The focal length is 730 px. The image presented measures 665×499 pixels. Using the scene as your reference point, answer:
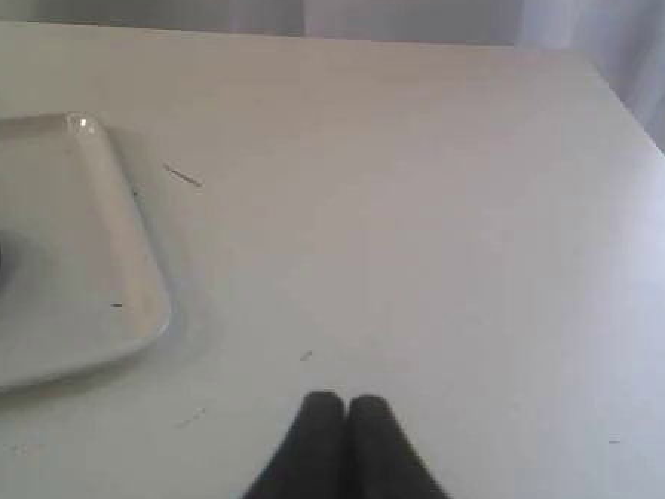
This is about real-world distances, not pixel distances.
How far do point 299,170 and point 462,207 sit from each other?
12.1cm

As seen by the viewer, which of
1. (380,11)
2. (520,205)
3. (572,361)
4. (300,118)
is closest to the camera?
(572,361)

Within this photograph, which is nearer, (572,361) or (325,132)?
(572,361)

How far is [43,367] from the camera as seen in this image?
13.95 inches

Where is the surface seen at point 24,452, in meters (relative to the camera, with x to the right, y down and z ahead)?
(-0.130, 0.086, 0.314)

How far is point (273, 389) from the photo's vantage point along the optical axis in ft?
1.147

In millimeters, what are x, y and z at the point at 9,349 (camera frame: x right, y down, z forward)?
(-158, 49, 364)

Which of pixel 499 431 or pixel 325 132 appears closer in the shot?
pixel 499 431

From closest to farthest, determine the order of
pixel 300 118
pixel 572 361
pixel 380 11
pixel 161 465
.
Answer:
pixel 161 465, pixel 572 361, pixel 300 118, pixel 380 11

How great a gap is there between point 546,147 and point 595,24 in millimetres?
274

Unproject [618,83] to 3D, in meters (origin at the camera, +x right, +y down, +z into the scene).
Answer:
(0.311, -0.180, 0.795)

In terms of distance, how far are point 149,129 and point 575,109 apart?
36.6 centimetres

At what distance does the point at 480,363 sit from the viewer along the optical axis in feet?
1.218

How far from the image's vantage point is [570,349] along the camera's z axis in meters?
0.383

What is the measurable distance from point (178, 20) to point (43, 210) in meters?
0.394

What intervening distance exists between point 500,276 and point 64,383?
0.246m

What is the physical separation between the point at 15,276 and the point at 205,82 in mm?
303

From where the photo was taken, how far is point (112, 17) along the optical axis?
79.3cm

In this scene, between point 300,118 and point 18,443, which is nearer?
point 18,443

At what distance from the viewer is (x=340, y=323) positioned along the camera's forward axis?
39.3 cm

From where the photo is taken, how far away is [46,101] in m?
0.608

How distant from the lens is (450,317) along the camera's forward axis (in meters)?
0.400

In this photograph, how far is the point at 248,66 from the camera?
2.286 ft
